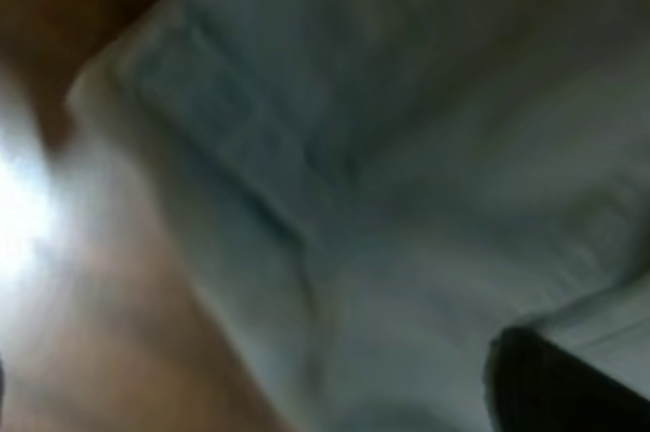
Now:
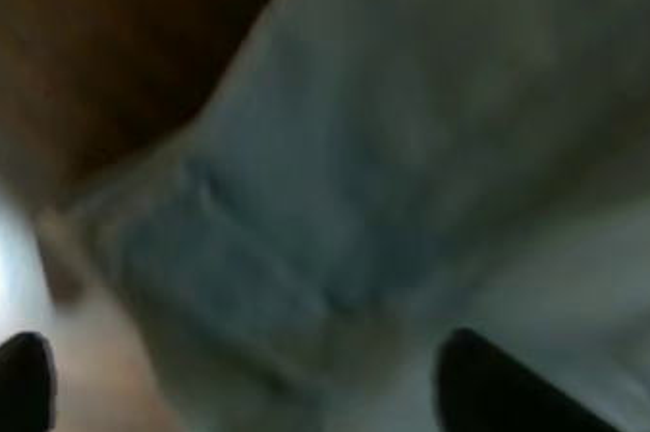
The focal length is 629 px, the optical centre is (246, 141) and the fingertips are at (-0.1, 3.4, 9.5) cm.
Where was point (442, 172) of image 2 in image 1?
[395, 46]
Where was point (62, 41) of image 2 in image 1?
out of view
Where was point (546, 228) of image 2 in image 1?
[493, 108]
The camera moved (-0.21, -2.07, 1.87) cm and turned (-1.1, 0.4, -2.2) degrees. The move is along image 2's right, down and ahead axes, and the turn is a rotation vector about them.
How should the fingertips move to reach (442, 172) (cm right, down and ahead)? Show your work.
Match in image 1: (395, 46)
Lens distortion: small
With the camera's turn undone = (395, 46) rotated by (1.1, -0.4, 2.2) degrees = (395, 40)
Shift in y = 40 − 172 = -132 px
Pixels from centre = 40 − 141 = -101 px
Depth = (focal length × move down − pixels from centre × move ahead) ÷ shift = (629 × (-2.07) − (-101) × 1.87) ÷ (-132) = (-1302.03 − (-188.87)) ÷ (-132) = -1113.16 ÷ (-132) = 8.4 cm
Right of the camera = (x − centre x) × depth ÷ focal length = (442 − 246) × 8.4 ÷ 629 = 2.6 cm
Down from the camera = (y − centre y) × depth ÷ focal length = (172 − 141) × 8.4 ÷ 629 = 0.4 cm
From the fingertips = (right, down, depth) − fingertips = (2.6, 0.4, 8.4) − (-0.1, 3.4, 9.5) = (2.7, -3.0, -1.1) cm
Would closing now pinch that exact spot? no
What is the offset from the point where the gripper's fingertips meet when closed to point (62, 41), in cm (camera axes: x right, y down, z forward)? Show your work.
Match in image 1: out of view, so can't triangulate
Estimated depth ≈ 8.2 cm
Right of the camera = (x − centre x) × depth ÷ focal length = (62 − 246) × 8.2 ÷ 629 = -2.4 cm
Down from the camera = (y − centre y) × depth ÷ focal length = (41 − 141) × 8.2 ÷ 629 = -1.3 cm
From the fingertips = (right, down, depth) − fingertips = (-2.4, -1.3, 8.2) − (-0.1, 3.4, 9.5) = (-2.3, -4.7, -1.3) cm
Would closing now pinch that exact spot? no
